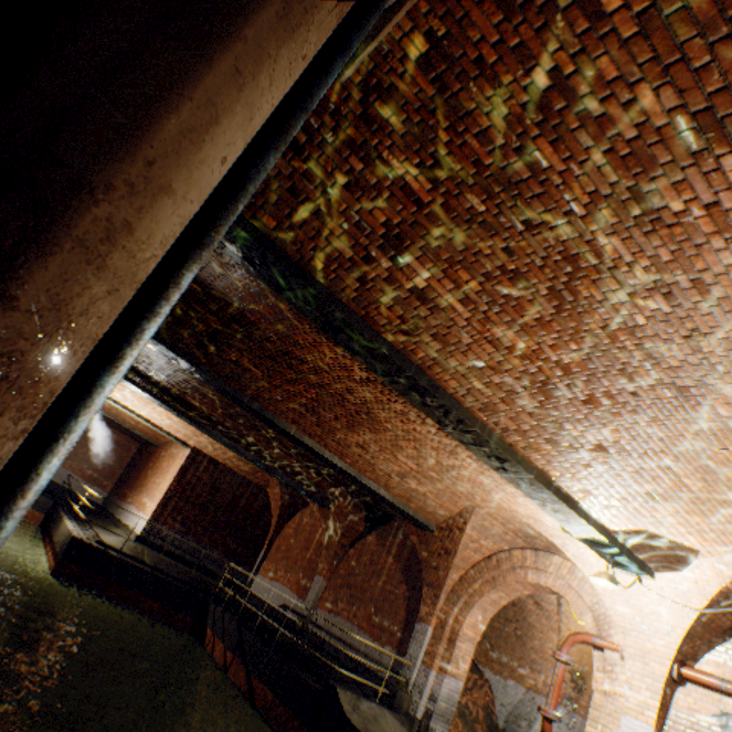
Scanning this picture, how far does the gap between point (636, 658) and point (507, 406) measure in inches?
233

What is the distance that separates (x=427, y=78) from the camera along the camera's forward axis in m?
3.31

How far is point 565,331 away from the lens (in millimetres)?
4818

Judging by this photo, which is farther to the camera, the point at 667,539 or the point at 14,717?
the point at 14,717

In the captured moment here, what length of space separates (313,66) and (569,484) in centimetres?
669

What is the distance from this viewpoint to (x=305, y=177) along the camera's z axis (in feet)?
14.0

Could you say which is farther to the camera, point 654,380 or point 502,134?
point 654,380

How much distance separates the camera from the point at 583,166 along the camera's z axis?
3409 millimetres

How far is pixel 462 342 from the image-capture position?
17.6 feet

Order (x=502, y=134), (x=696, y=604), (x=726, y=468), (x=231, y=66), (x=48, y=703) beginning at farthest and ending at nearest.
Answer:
(x=48, y=703) > (x=696, y=604) > (x=726, y=468) > (x=502, y=134) > (x=231, y=66)

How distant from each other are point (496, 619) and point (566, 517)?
10.7m

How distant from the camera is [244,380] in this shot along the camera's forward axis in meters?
9.36

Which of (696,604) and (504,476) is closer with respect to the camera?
(504,476)

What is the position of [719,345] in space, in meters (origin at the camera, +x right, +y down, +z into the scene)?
(2.84, -0.16, 4.24)

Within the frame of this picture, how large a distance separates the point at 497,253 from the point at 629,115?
1455 millimetres

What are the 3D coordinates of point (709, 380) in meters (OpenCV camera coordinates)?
(3.04, 0.14, 4.63)

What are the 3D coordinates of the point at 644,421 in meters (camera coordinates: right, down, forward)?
(2.98, 0.62, 5.53)

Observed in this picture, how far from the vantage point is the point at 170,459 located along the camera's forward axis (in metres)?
19.9

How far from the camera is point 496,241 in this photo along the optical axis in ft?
13.9

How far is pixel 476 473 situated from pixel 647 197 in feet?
20.4

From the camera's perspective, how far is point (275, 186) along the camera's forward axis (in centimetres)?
441

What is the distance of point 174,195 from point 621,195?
305 cm

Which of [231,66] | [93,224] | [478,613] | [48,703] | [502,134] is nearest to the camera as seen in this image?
[93,224]
